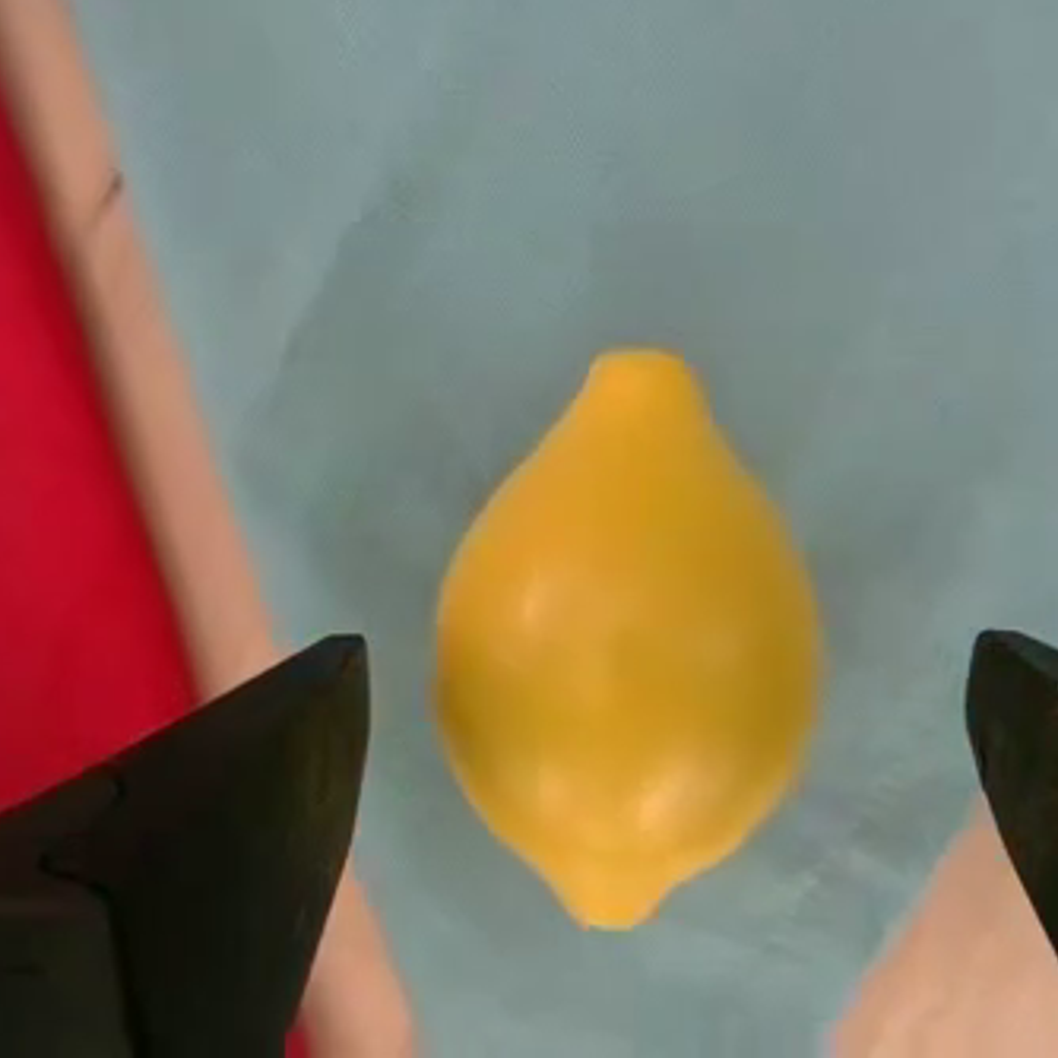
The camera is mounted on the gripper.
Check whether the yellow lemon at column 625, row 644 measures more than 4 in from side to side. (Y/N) N.
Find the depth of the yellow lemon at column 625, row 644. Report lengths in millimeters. 102
